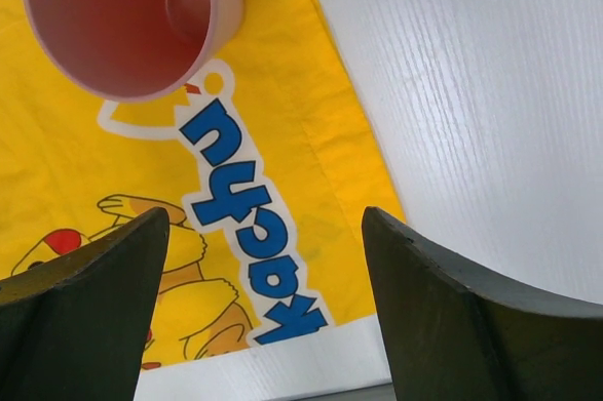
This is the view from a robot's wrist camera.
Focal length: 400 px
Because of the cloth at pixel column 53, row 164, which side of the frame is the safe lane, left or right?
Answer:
Right.
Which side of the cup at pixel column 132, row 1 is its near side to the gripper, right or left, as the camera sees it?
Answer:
Right.
